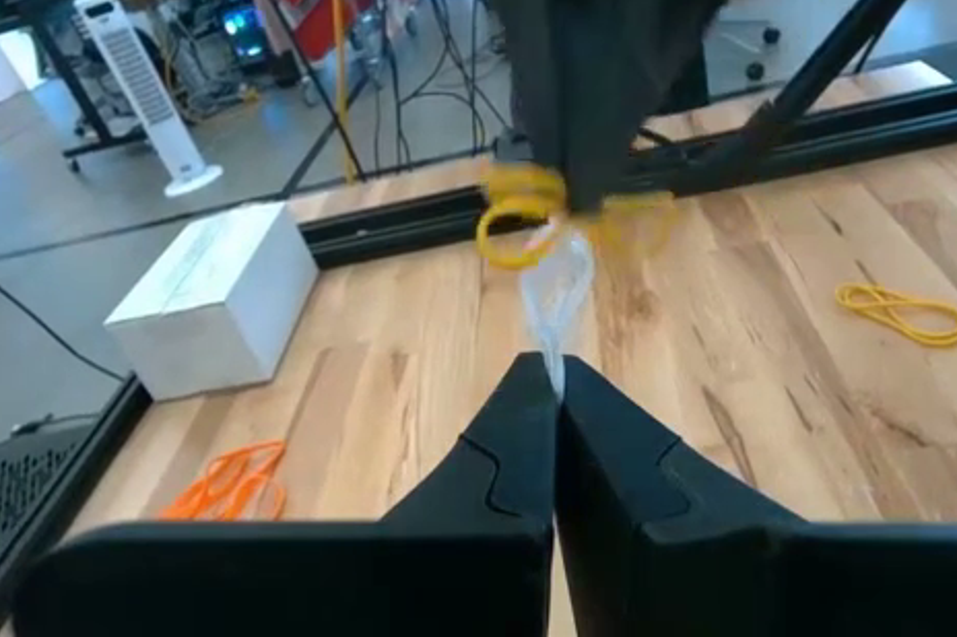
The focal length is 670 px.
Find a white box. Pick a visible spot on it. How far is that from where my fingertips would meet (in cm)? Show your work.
Where the fingertips would meet: at (556, 389), depth ~ 11.0 cm
White box: at (203, 324), depth ~ 48.0 cm
Forward = object depth - fingertip depth = 48.0 - 11.0 = 37.0 cm
Right of the fingertips ~ -22.0 cm
Down from the fingertips ~ 1.9 cm
Total distance = sqrt(forward**2 + right**2 + down**2) = sqrt(37.0**2 + (-22.0)**2 + 1.9**2) = 43.1 cm
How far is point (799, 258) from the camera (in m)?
0.467
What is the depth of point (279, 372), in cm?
52.0
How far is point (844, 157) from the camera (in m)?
0.545
